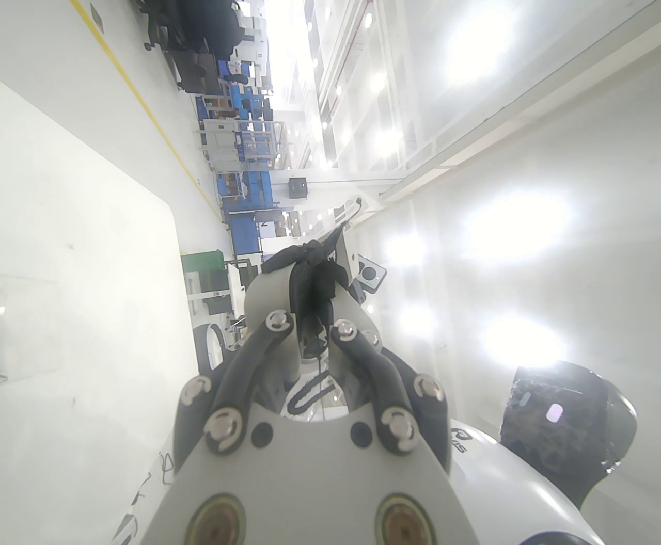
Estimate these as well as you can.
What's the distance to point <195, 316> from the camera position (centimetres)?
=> Around 296.1 cm
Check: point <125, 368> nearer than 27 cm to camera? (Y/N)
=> N
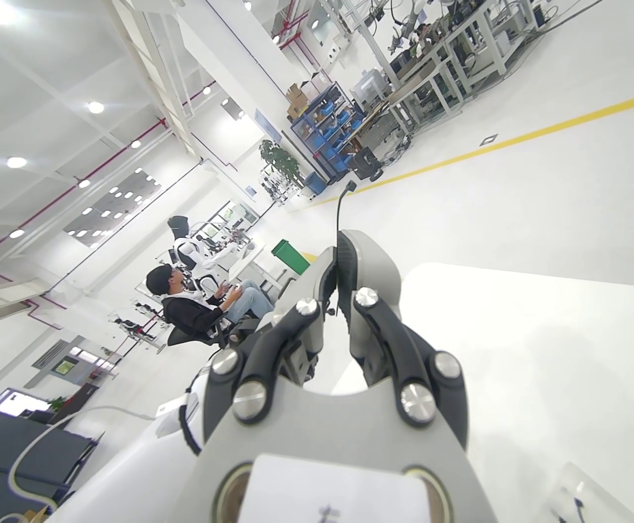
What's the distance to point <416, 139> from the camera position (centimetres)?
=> Around 349.5 cm
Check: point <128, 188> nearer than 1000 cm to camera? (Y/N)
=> Y
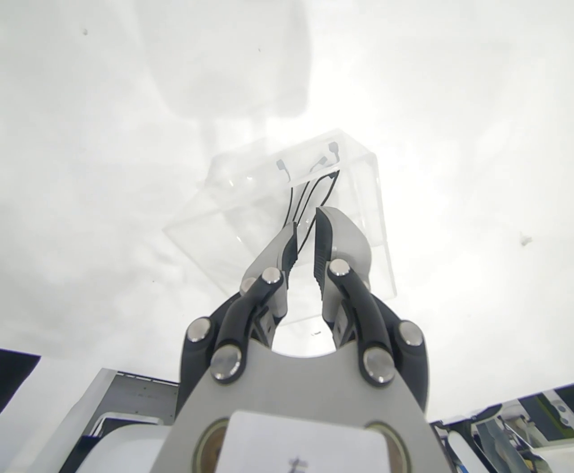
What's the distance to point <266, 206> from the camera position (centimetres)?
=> Around 12.8 cm
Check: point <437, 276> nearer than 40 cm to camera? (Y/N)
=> Y
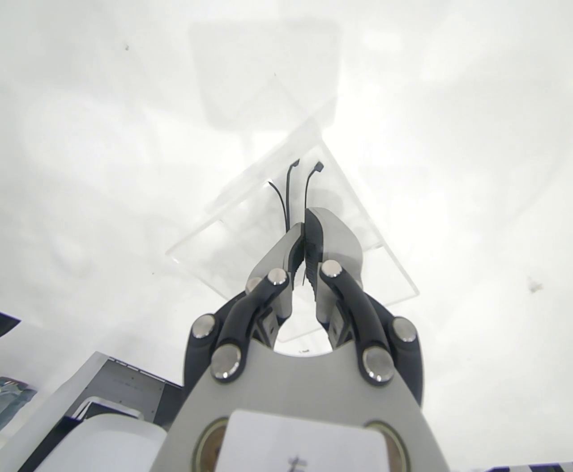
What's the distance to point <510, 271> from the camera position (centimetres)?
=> Around 14.4 cm
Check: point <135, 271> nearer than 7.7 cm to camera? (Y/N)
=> N
